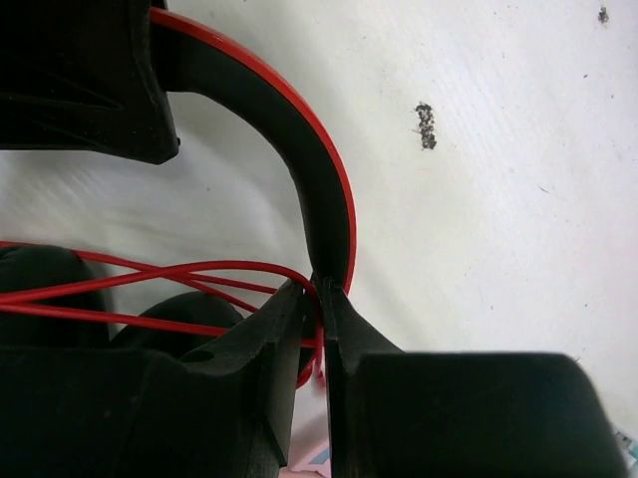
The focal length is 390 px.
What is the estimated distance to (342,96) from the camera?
0.720ft

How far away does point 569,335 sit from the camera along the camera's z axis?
33.5cm

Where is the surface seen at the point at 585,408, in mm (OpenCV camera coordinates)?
(20, 14, 31)

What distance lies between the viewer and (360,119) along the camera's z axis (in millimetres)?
226

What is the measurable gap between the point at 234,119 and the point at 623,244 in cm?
34.2

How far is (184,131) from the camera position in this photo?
0.634 ft

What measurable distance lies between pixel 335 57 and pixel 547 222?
0.205 m

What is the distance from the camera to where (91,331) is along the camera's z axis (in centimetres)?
17.4

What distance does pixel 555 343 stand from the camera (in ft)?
1.083

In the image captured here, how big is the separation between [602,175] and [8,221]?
39.1cm

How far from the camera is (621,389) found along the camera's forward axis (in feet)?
1.249

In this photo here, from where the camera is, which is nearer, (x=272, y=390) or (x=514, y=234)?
(x=272, y=390)

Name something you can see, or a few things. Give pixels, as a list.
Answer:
- red cable (308,285)

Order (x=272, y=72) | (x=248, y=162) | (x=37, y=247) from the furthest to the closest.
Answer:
(x=248, y=162)
(x=37, y=247)
(x=272, y=72)

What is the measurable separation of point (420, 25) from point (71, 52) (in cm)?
19.8

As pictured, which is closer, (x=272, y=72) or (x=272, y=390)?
(x=272, y=390)

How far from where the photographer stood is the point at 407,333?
0.884 ft

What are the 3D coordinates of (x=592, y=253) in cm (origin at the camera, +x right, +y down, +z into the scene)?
(22.2, 1.5, 32.5)
